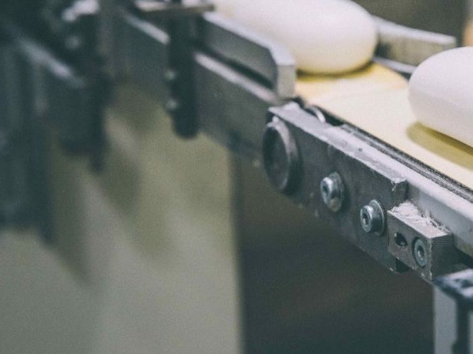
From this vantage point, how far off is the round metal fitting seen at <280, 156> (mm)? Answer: 633 mm
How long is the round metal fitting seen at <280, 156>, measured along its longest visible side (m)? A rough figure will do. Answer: 0.03 m
